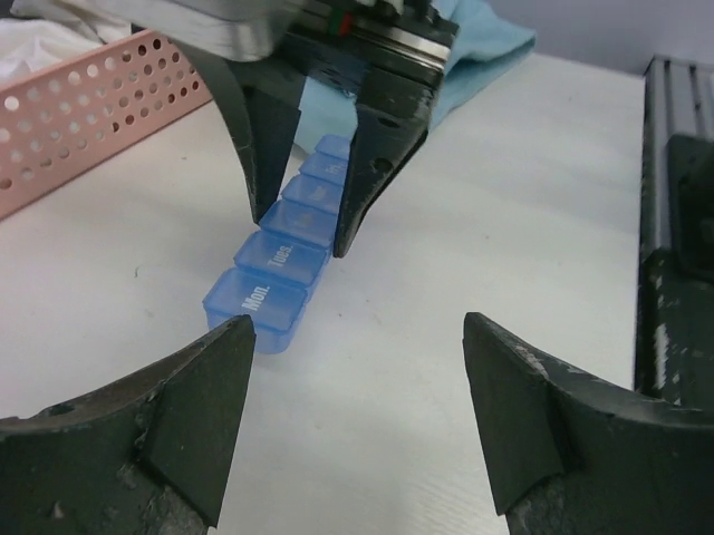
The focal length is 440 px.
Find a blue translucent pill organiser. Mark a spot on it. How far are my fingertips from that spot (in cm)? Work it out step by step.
Where the fingertips would meet: pixel (356, 322), depth ≈ 14.9 cm
Blue translucent pill organiser: pixel (271, 283), depth ≈ 19.4 cm
Ahead = object depth - fingertip depth = 19.4 - 14.9 = 4.5 cm
Right of the fingertips ≈ -3.9 cm
Down from the fingertips ≈ -1.2 cm
Straight-line distance = √(ahead² + right² + down²) = √(4.5² + (-3.9)² + (-1.2)²) = 6.1 cm
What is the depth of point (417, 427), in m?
0.224
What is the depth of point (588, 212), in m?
0.345
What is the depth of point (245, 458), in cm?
20.8
